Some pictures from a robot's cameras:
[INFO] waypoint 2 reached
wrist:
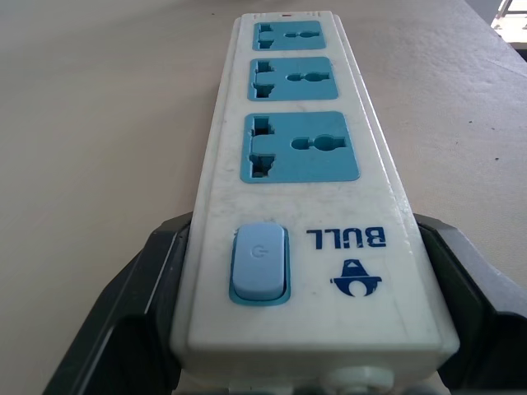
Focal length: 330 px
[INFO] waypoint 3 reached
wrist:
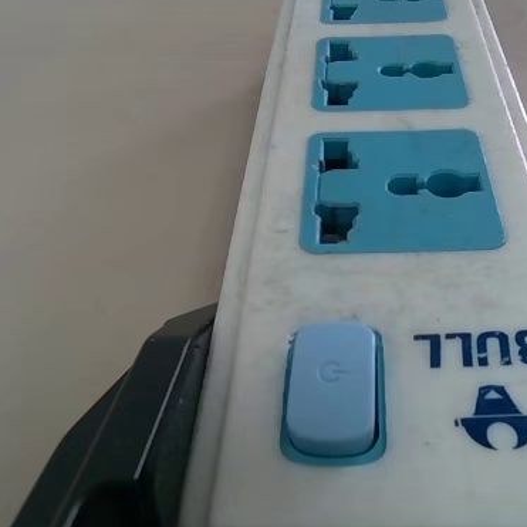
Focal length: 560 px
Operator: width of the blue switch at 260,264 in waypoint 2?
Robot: 0.5 inches
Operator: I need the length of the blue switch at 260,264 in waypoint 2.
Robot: 0.7 inches
